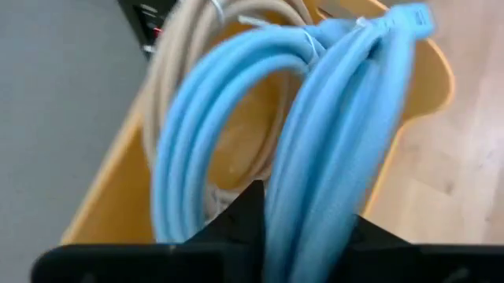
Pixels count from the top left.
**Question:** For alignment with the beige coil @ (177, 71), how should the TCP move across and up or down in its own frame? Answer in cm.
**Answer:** left by 4 cm, then up by 5 cm

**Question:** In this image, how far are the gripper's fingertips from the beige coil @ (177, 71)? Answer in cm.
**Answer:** approximately 6 cm

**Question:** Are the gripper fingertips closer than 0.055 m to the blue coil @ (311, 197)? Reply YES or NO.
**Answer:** YES

